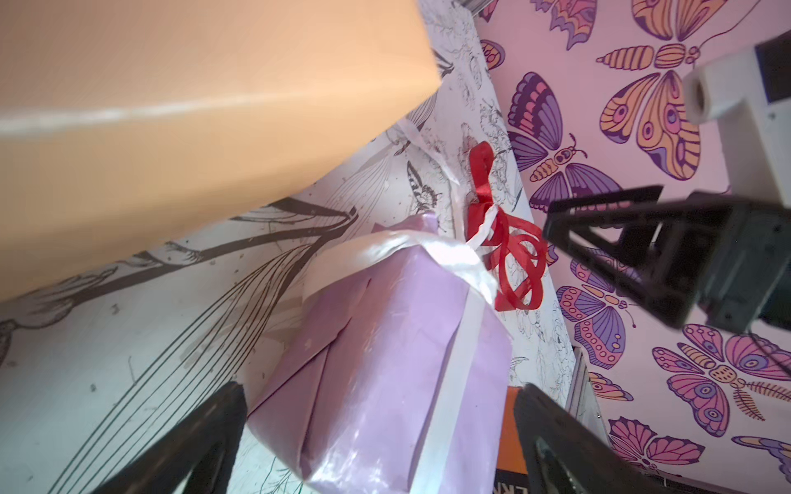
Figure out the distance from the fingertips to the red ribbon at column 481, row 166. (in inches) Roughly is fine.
14 inches
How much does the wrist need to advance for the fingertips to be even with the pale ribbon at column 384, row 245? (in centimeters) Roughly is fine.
7 centimeters
